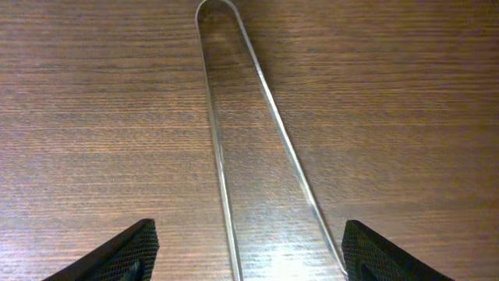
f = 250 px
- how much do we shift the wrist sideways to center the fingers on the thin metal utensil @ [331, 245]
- right by 57 millimetres
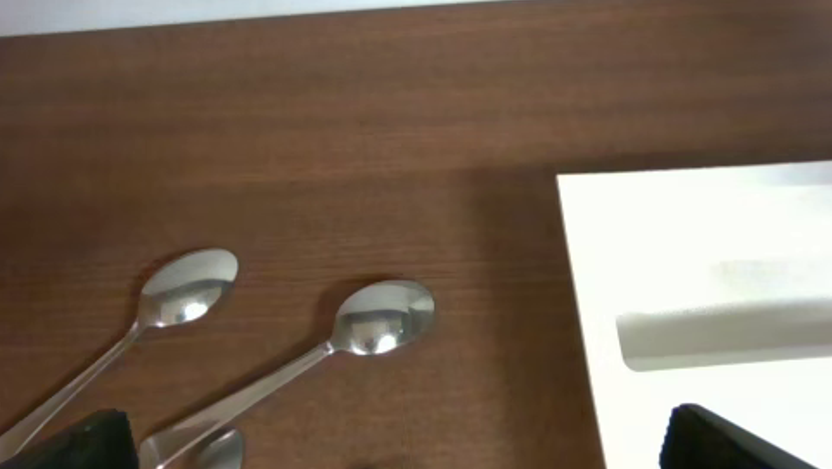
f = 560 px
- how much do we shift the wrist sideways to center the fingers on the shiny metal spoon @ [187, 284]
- left by 132 millimetres
